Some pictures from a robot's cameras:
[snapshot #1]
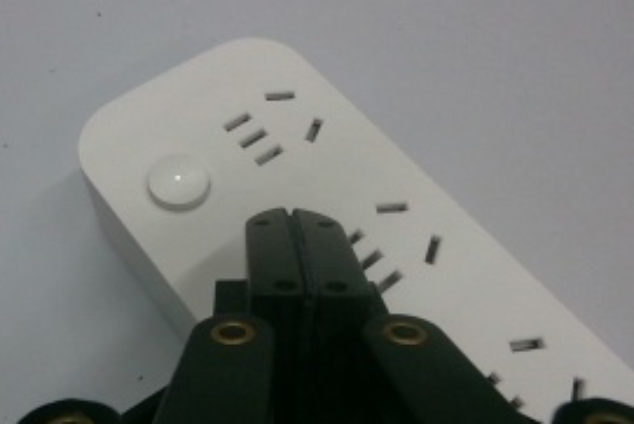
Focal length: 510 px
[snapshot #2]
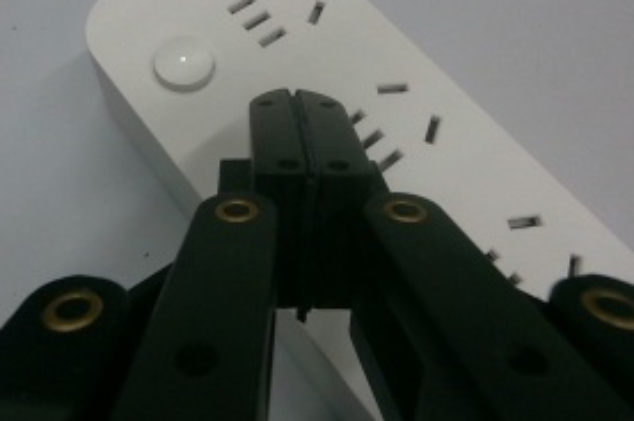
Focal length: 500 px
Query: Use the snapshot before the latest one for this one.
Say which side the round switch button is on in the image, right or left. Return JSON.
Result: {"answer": "left"}
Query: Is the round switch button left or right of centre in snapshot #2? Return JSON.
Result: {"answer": "left"}
